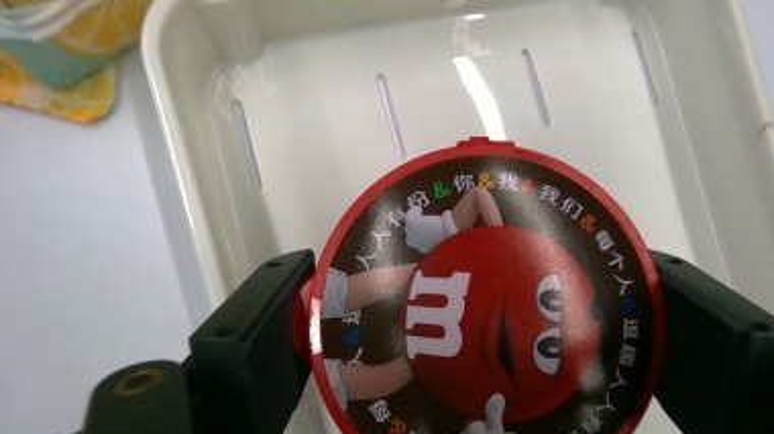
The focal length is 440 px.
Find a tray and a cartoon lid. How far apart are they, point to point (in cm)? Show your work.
Tray: at (312, 90), depth: about 17.0 cm
Cartoon lid: at (487, 333), depth: about 7.6 cm
Difference across the image: about 9.3 cm
Depth difference = 17.0 - 7.6 = 9.4 cm
Straight-line distance = sqrt(difference across the image^2 + depth difference^2) = sqrt(9.3^2 + 9.4^2) = 13.2 cm
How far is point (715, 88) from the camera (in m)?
0.179
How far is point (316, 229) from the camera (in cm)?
16.7
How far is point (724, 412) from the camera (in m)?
0.068
